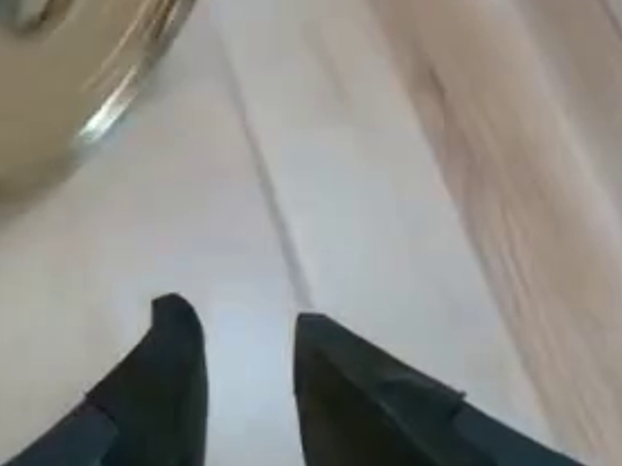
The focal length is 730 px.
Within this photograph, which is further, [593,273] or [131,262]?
[593,273]

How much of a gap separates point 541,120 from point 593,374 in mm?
66

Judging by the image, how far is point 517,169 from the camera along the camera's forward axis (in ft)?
0.63

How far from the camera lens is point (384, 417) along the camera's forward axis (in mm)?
79

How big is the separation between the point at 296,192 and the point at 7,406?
7.8 cm

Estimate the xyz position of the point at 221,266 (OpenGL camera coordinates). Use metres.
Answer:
(-0.020, -0.007, -0.156)

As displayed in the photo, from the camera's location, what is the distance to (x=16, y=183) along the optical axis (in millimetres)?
146

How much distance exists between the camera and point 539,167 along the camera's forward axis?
0.638 feet

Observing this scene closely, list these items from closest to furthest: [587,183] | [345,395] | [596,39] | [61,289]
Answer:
[345,395] < [61,289] < [587,183] < [596,39]

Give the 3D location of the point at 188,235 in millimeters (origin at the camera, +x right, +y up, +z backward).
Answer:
(-27, 0, -156)

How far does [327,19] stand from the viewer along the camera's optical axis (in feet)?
0.62

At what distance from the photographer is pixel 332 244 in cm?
16.7

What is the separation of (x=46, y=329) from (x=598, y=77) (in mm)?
161

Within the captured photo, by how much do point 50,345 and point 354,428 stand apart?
0.248 ft

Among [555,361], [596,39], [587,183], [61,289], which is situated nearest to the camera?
[61,289]

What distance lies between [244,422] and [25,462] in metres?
0.09

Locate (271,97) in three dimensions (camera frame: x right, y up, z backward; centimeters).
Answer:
(-1.0, 3.3, -17.6)

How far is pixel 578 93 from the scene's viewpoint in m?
0.21

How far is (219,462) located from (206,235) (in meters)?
0.05

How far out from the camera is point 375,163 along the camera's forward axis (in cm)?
17.9

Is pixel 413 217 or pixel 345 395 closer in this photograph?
pixel 345 395

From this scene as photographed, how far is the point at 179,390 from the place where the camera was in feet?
0.27

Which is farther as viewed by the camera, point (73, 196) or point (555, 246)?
point (555, 246)
